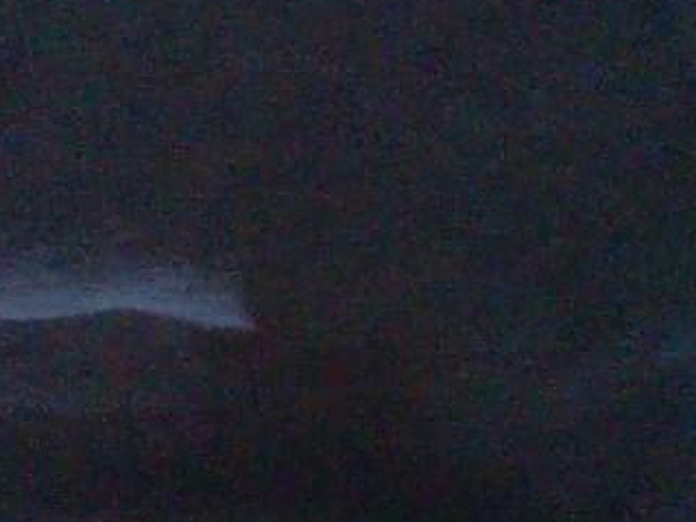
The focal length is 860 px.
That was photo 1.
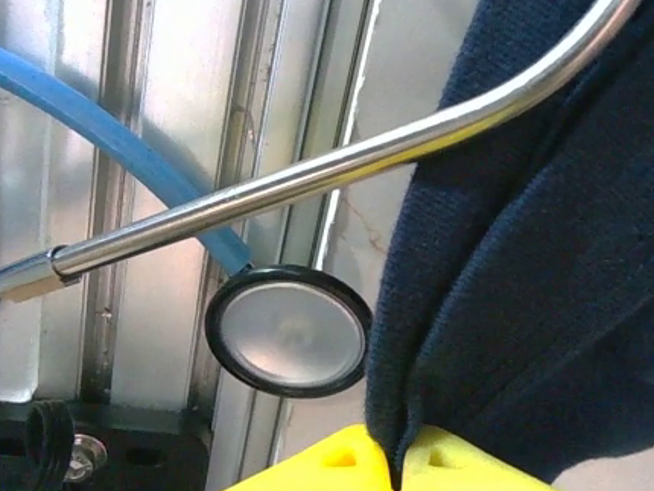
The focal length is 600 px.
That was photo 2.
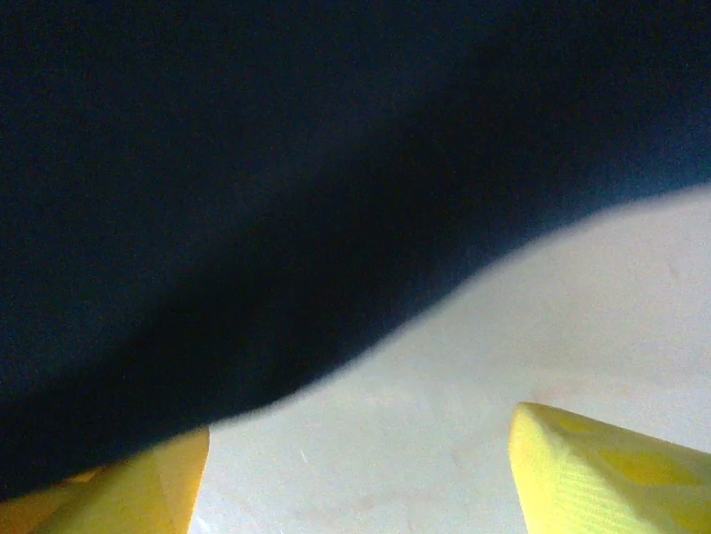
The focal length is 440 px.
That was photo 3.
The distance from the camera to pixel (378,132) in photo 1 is 8.5 centimeters.
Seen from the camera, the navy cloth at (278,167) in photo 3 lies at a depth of 10.6 centimeters.
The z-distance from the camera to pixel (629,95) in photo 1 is 8.6 centimeters.
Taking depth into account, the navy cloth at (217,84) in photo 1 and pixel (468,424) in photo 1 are 4.3 centimeters apart.
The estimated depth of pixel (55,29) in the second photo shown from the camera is 14.0 centimeters.
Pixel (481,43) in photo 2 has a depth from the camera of 8.2 centimeters.
